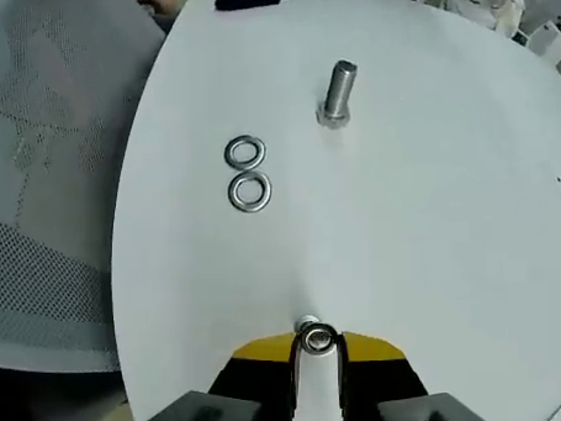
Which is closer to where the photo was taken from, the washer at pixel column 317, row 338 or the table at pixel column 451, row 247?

washer

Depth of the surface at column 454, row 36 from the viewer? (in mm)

351

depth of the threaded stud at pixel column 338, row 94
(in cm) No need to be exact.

21

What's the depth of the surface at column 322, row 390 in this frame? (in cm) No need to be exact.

16

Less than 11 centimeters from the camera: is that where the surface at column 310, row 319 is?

No.

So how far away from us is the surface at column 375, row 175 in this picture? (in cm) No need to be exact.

22

